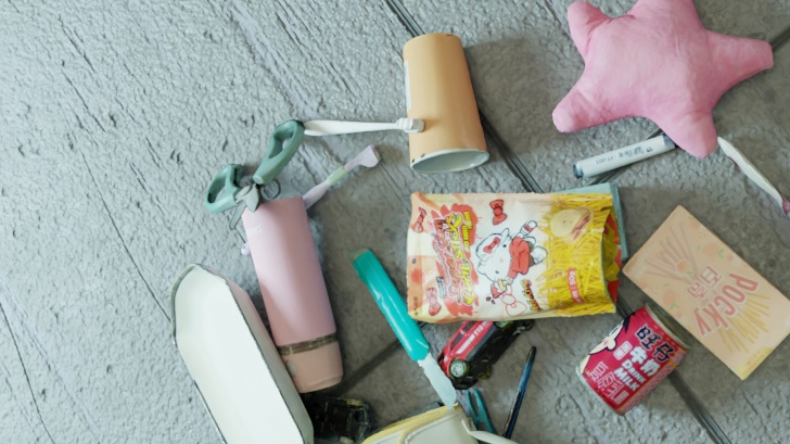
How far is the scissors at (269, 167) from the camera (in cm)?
101.0
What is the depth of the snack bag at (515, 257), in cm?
92.8
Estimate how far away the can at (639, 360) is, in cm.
94.4
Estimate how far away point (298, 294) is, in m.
1.004
